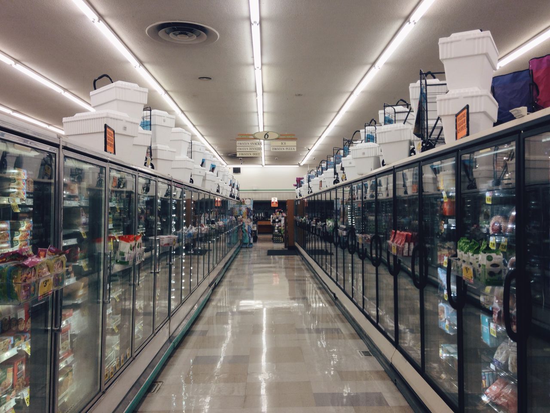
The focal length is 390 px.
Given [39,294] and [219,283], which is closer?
[39,294]

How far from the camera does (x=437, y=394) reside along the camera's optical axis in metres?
2.65

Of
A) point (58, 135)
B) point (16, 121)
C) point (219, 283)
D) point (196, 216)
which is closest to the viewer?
point (16, 121)

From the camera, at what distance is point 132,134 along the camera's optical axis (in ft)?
10.7

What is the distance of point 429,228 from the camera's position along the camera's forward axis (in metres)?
2.96

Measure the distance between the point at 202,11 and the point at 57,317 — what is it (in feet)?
17.3

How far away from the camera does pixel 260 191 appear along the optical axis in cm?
2478

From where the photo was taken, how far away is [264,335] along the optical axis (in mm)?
4770

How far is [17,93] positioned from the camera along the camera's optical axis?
959cm

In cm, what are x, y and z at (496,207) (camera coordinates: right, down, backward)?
(127, 0, -226)

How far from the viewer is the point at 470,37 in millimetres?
2527

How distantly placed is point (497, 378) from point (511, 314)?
1.88 feet

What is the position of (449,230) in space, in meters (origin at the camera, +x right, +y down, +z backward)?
(1.19, 0.17, -2.68)

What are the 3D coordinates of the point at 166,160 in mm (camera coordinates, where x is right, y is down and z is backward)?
(-1352, -568, -4883)

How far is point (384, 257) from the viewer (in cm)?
435

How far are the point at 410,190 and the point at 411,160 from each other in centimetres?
31

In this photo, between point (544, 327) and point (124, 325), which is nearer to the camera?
point (544, 327)

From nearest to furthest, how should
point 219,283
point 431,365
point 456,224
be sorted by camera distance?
point 456,224, point 431,365, point 219,283

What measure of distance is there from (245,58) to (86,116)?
17.3ft

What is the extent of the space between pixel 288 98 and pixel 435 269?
7960 millimetres

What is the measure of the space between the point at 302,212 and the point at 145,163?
8394 millimetres

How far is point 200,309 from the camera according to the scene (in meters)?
5.83

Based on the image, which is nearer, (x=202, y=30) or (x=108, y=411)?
(x=108, y=411)
